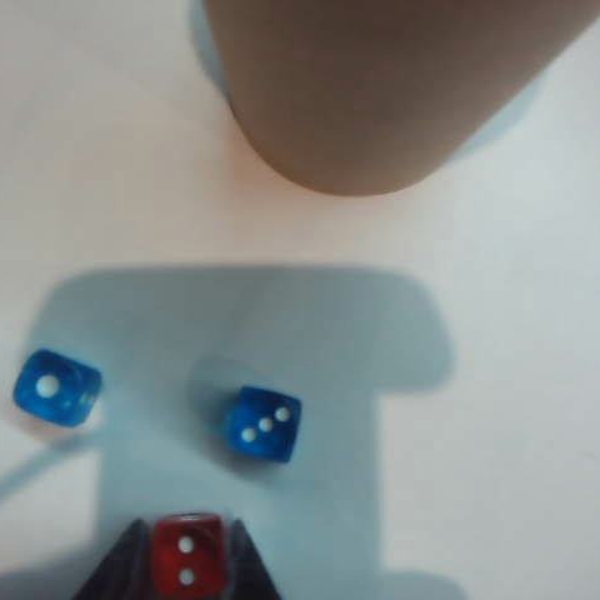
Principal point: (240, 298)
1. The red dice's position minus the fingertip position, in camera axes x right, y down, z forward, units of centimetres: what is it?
(0.0, 0.5, 0.3)
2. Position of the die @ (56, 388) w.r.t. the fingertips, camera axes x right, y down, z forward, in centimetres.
(-2.4, -2.1, 0.6)
